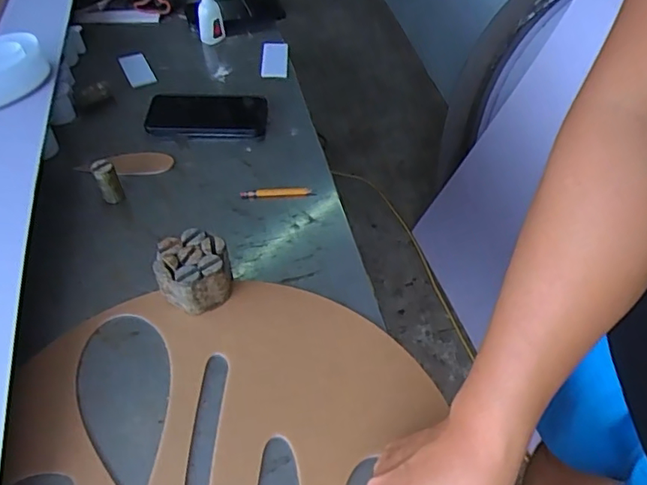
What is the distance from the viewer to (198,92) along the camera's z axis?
77.3 cm

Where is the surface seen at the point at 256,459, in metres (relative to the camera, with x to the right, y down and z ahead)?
(-0.058, 0.187, 0.467)

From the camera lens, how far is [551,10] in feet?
4.375

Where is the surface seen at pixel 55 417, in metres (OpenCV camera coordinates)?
(-0.240, 0.156, 0.482)

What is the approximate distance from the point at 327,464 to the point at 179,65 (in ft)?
2.072

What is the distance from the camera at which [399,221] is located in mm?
1611

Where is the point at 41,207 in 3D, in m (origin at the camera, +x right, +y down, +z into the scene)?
(-0.326, -0.040, 0.624)

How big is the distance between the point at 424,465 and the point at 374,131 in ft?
5.247

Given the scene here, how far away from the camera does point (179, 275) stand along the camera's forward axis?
52.5 cm

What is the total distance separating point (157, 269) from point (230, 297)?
81 millimetres

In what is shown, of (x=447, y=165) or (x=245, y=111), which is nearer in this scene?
(x=245, y=111)

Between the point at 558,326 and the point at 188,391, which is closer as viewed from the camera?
the point at 558,326

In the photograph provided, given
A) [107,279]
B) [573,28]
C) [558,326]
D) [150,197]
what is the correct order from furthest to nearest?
[573,28] > [150,197] > [107,279] > [558,326]

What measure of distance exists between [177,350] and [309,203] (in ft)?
0.774

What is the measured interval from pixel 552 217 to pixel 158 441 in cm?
37.3

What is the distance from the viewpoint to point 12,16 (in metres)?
0.902

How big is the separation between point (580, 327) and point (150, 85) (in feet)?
2.273

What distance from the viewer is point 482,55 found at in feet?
4.709

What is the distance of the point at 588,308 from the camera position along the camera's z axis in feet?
1.106

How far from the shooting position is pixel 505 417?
1.136 feet

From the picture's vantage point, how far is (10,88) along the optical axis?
0.676 m

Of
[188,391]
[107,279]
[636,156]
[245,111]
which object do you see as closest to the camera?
[636,156]

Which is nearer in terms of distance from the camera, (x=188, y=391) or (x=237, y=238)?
(x=188, y=391)
